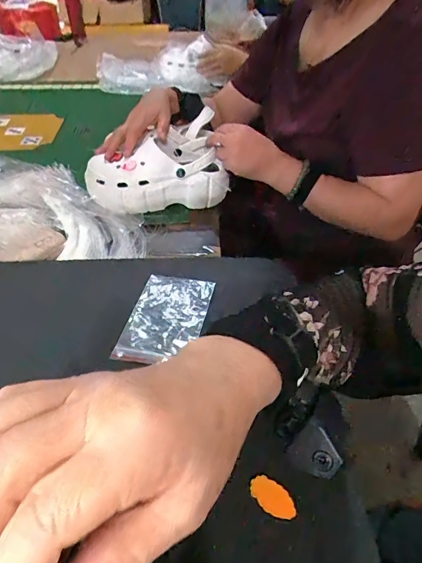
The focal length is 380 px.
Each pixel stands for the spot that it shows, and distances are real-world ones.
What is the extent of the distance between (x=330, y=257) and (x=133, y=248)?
1.306 feet

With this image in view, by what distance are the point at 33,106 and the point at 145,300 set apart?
1248mm

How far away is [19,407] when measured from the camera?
0.142 meters

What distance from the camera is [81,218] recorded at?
0.665m

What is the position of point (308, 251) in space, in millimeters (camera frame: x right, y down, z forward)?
(192, -60, 755)

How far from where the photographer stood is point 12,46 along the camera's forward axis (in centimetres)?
149.9

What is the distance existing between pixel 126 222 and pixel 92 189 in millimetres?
96

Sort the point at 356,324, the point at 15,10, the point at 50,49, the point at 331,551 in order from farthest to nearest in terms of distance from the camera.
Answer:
the point at 15,10 > the point at 50,49 > the point at 356,324 > the point at 331,551

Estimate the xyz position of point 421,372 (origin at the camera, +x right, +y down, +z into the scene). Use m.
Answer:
(0.146, 0.063, 0.265)

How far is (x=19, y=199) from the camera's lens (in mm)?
692

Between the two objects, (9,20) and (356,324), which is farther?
(9,20)

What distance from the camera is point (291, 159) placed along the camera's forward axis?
2.157 ft

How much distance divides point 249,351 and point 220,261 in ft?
0.739

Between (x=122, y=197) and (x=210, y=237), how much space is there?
6.91 inches

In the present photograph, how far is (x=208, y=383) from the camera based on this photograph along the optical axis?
0.589ft

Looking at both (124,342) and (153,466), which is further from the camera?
(124,342)

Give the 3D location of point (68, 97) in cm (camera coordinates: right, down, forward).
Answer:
(-47.8, -61.8, 128.5)

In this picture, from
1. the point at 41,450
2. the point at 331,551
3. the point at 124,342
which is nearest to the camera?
the point at 41,450

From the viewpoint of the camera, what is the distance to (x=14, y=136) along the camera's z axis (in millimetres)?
1012

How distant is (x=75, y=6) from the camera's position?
203.1 centimetres

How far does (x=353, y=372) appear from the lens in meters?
0.284

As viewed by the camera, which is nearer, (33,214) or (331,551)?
(331,551)
